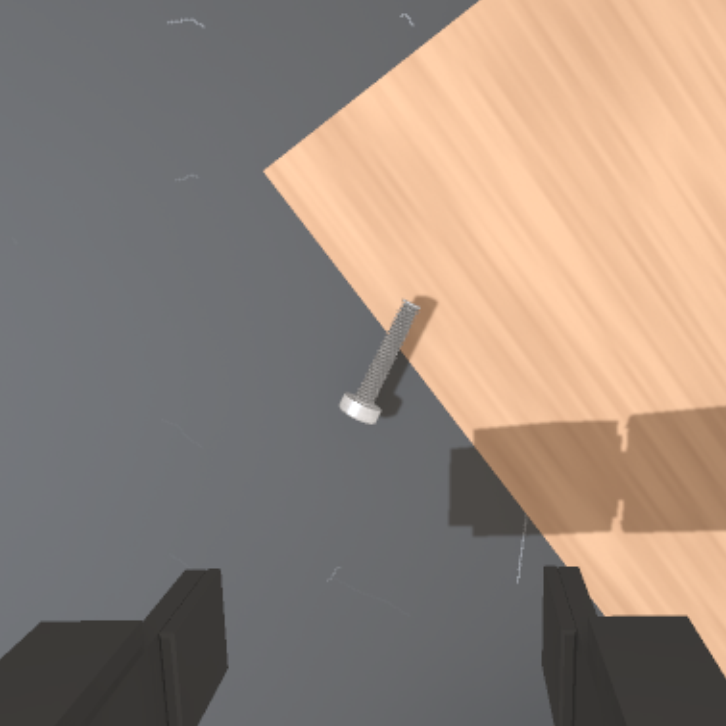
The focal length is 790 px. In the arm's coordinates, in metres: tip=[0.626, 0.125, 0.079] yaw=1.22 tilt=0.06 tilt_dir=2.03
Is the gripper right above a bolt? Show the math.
Bolt: pixel (379, 369)
Going straight down, the gripper lands at: (396, 508)
Offset right in the image ≈ -0.004 m
Offset up in the image ≈ 0.036 m
Image right, in the arm's axes = (cos(yaw), sin(yaw)) = (cos(1.22), sin(1.22)) = (0.344, 0.939)
Image up, in the arm's axes = (-sin(yaw), cos(yaw)) = (-0.939, 0.344)
Move = offset right × image right + offset up × image up = -0.004 × (0.344, 0.939) + 0.036 × (-0.939, 0.344) = (-0.035, 0.009) m
Target = tip + move = (0.626, 0.125) + (-0.035, 0.009) = (0.591, 0.134) m
Length of the move = √((-0.035)² + 0.009²) = 0.036 m
Lined up (within 0.02 m)? 0.036 ≥ 0.02, so no
